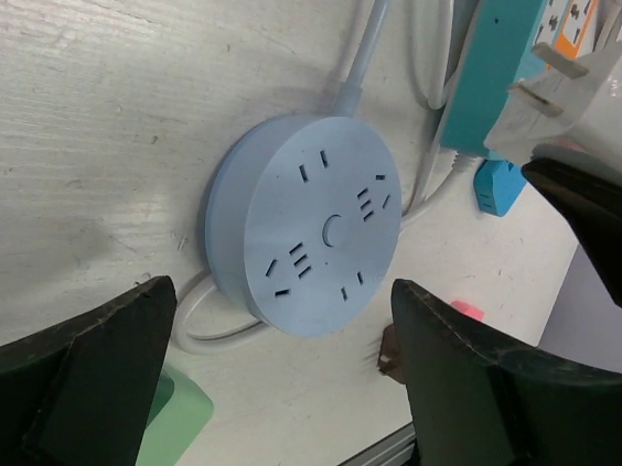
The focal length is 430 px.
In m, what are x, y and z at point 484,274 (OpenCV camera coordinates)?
(0.172, 0.042, 0.432)

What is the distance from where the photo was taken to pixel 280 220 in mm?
175

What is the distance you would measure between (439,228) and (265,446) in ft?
0.655

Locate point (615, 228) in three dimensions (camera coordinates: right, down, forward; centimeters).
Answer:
(9.9, -0.1, 14.2)

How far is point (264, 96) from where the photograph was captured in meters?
0.185

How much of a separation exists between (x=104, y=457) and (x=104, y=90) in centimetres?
11.1

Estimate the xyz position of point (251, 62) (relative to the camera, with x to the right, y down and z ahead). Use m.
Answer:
(-0.024, -0.070, 0.176)

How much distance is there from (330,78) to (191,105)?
0.075 m

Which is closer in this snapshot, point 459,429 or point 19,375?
point 19,375

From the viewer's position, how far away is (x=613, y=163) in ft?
0.402

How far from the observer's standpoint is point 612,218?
137 millimetres

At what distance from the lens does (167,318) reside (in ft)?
0.459

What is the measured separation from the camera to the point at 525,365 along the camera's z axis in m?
0.074

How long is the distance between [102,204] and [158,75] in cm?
5.0

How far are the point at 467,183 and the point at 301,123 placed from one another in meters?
0.210

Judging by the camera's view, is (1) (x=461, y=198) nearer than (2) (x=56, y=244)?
No

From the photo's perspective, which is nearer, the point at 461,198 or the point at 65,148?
the point at 65,148

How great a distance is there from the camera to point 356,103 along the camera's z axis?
0.719 feet

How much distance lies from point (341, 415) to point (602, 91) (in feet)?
0.920

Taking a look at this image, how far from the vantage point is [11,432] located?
0.065m

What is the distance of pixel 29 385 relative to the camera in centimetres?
6.9

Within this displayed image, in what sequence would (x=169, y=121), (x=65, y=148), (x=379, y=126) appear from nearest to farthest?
(x=65, y=148) < (x=169, y=121) < (x=379, y=126)

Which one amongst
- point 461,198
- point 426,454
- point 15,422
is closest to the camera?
point 15,422
